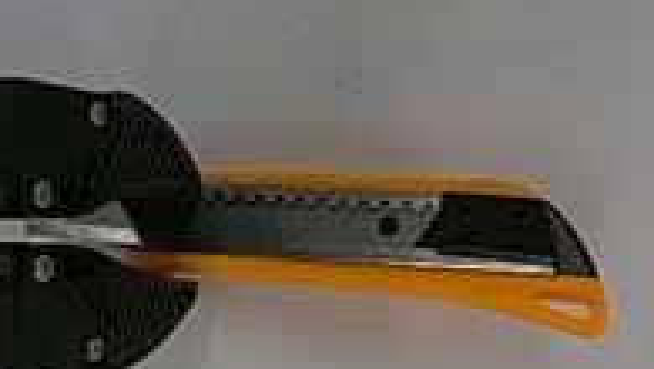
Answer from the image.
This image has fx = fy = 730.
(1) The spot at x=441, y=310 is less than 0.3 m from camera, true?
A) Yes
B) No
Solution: A
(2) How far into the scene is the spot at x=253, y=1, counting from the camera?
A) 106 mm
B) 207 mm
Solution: B
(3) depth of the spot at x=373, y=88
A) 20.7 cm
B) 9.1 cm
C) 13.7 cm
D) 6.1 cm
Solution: A
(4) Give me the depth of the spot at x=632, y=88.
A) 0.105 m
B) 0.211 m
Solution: B
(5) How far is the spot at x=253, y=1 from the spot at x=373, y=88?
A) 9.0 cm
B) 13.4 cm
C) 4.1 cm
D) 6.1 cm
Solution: C
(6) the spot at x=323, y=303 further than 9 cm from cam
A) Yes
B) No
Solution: A
